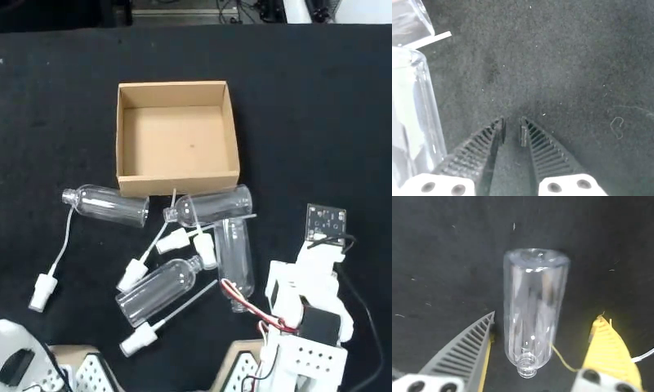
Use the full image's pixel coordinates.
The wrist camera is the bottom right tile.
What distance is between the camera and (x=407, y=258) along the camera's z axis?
0.453 feet

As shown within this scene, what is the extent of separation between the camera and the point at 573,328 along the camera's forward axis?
0.510 ft

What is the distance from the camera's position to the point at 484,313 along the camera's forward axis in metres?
0.154

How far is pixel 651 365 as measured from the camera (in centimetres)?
16.8

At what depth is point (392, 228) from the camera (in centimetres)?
12.9

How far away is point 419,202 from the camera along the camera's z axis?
122 mm

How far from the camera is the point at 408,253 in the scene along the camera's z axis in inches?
5.37
